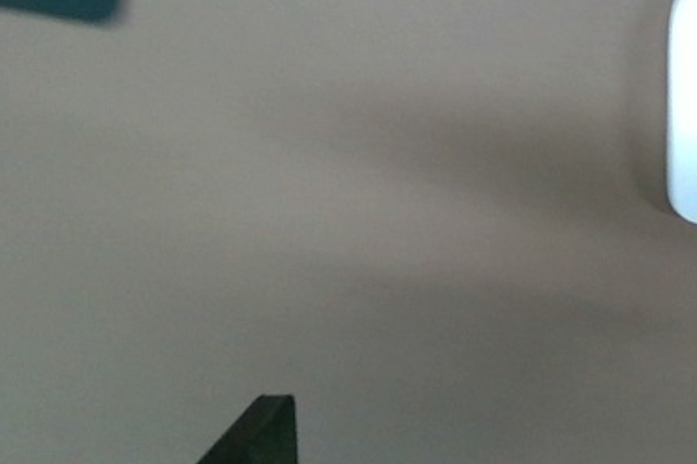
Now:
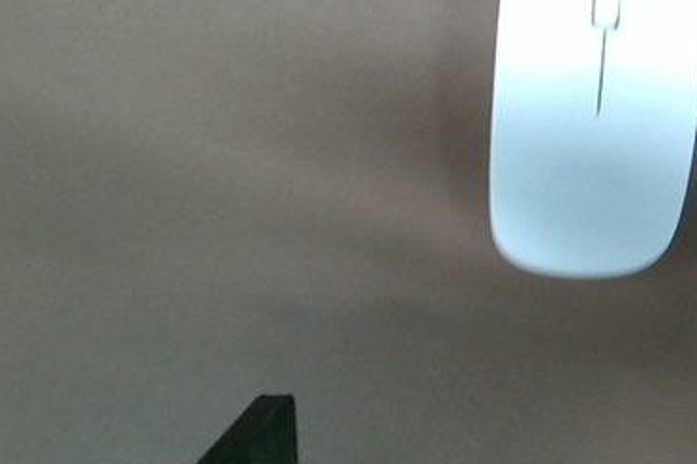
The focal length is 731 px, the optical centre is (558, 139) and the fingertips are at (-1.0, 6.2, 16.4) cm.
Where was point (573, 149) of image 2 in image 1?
out of view
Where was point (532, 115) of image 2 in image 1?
out of view
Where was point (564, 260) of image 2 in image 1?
out of view
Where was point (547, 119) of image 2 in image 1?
out of view
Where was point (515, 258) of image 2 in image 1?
[690, 218]
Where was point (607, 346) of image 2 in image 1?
out of view
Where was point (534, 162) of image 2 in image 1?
out of view
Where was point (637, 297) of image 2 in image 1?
out of view
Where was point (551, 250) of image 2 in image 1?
out of view
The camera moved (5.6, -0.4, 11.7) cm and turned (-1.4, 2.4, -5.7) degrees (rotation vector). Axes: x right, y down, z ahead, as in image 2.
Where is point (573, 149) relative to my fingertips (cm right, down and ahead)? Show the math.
Match in image 1: out of view, so can't triangulate
Depth by eye ≈ 21.0 cm
Right of the camera = (x − centre x) × depth / focal length = (573 − 558) × 21.0 / 731 = 0.4 cm
Down from the camera = (y − centre y) × depth / focal length = (149 − 139) × 21.0 / 731 = 0.3 cm
From the fingertips = (right, down, depth) − fingertips = (0.4, 0.3, 21.0) − (-1.0, 6.2, 16.4) = (1.4, -5.9, 4.6) cm
Between the fingers? no
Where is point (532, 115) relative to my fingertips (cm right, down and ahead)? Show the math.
Match in image 1: out of view, so can't triangulate
Depth by eye ≈ 20.7 cm
Right of the camera = (x − centre x) × depth / focal length = (532 − 558) × 20.7 / 731 = -0.7 cm
Down from the camera = (y − centre y) × depth / focal length = (115 − 139) × 20.7 / 731 = -0.7 cm
From the fingertips = (right, down, depth) − fingertips = (-0.7, -0.7, 20.7) − (-1.0, 6.2, 16.4) = (0.3, -6.9, 4.3) cm
Between the fingers? no
